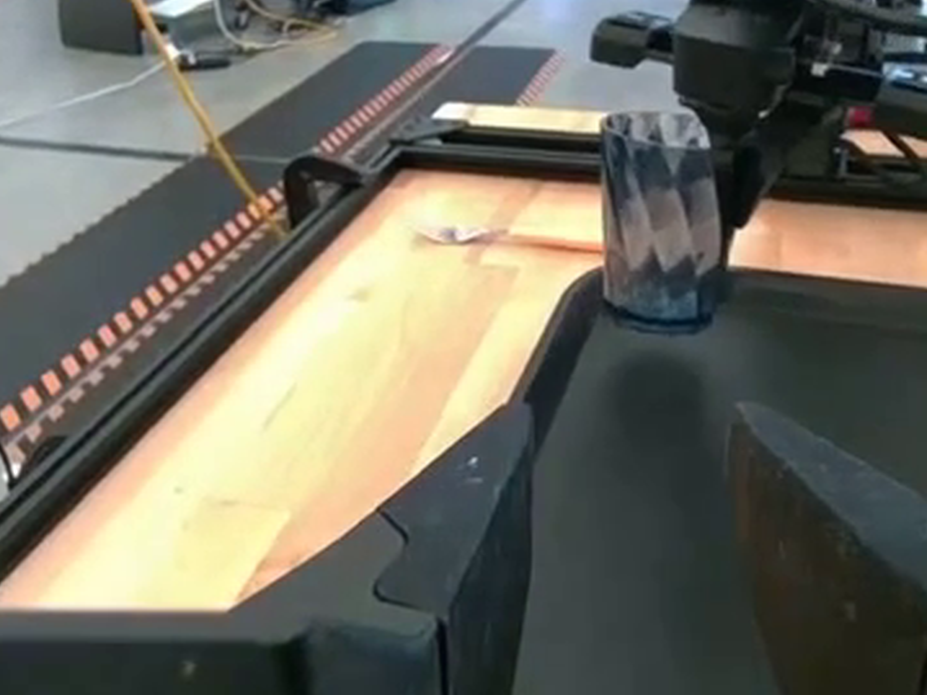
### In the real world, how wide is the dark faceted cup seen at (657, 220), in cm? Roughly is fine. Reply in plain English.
The estimated width of the dark faceted cup seen at (657, 220) is 6 centimeters.

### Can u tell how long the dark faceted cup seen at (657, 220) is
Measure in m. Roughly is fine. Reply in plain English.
The length of the dark faceted cup seen at (657, 220) is about 0.12 meters.

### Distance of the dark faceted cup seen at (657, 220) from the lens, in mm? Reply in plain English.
The distance from the camera to the dark faceted cup seen at (657, 220) is 458 millimeters.

